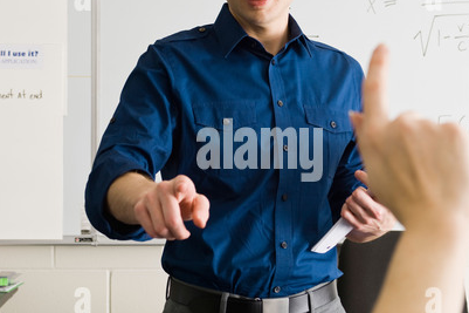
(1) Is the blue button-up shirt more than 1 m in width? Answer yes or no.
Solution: No
